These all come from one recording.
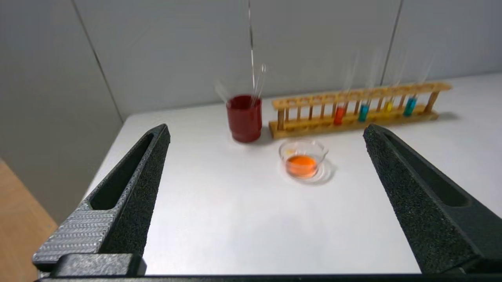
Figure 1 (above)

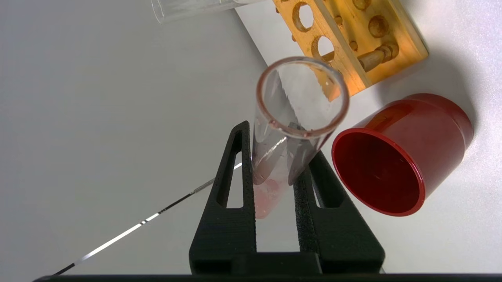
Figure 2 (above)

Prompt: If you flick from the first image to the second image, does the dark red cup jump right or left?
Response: right

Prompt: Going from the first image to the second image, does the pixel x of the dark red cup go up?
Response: yes

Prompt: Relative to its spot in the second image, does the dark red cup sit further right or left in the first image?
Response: left

